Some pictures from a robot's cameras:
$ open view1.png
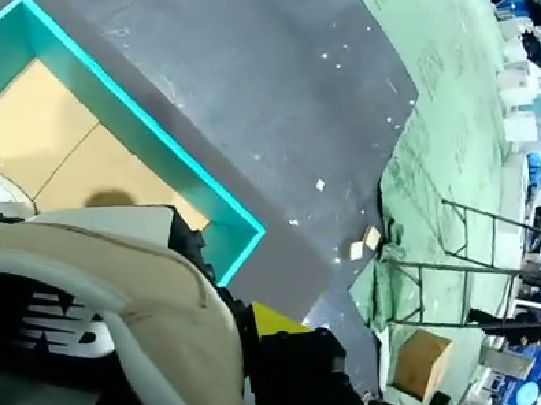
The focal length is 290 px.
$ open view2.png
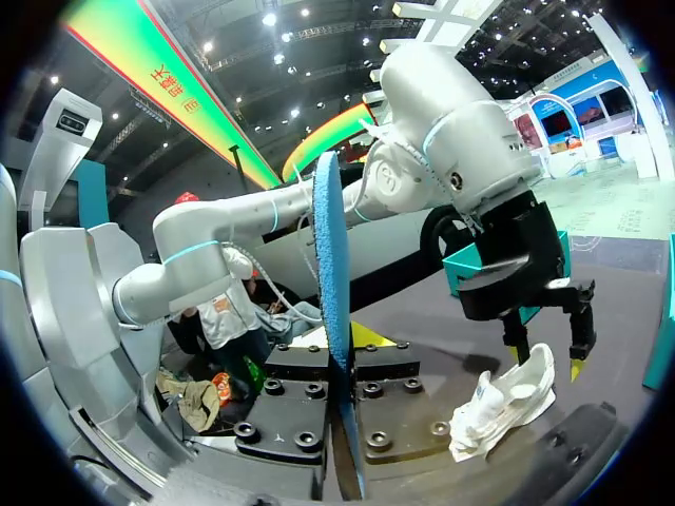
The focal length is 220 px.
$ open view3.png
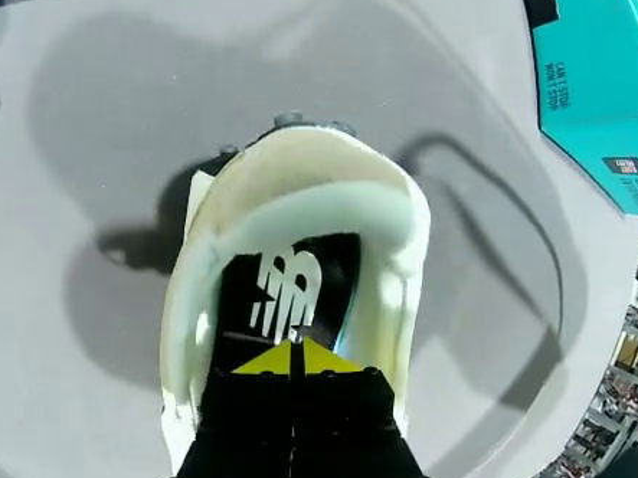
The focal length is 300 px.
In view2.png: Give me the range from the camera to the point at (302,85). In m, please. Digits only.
5.21
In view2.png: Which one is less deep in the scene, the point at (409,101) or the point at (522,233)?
point at (522,233)
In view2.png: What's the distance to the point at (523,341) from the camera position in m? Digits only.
0.18
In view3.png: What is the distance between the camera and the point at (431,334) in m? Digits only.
0.21
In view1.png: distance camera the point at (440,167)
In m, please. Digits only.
2.38
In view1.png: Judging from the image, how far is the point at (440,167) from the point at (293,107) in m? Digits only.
1.75
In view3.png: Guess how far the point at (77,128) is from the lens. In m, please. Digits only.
0.12
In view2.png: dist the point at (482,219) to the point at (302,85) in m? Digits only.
6.86
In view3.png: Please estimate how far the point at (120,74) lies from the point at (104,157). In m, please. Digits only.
0.05
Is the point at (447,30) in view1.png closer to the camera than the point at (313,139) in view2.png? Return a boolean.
True
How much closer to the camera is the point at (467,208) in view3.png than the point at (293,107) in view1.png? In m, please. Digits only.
1.25
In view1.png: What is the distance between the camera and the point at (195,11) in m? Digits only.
1.15
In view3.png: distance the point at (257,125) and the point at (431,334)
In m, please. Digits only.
0.19
